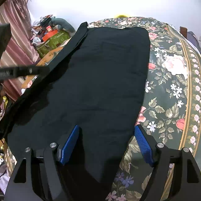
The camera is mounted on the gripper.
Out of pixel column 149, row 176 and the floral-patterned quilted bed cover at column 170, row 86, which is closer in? Going with pixel column 149, row 176.
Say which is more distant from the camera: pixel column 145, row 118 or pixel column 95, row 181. Pixel column 145, row 118, by depth.
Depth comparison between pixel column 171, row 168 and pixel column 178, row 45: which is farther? Pixel column 178, row 45 is deeper.
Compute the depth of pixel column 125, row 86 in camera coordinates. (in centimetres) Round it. It's about 14 cm away.
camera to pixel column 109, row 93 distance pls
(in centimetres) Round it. The camera is 14 cm from pixel column 109, row 93.
